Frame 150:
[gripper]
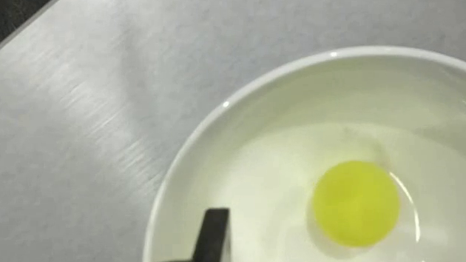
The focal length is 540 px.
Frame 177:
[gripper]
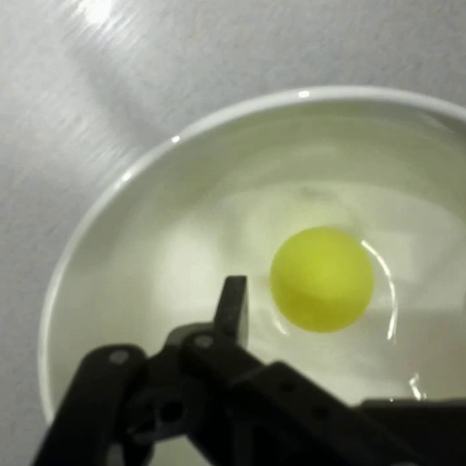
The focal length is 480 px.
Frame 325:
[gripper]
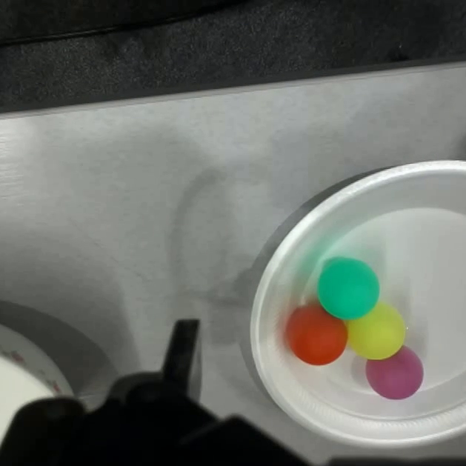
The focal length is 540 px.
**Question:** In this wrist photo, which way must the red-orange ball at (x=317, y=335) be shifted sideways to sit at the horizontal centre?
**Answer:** left

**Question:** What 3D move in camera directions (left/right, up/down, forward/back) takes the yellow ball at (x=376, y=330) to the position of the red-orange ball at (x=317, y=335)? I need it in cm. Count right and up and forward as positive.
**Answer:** (-4.0, -0.3, -0.7)

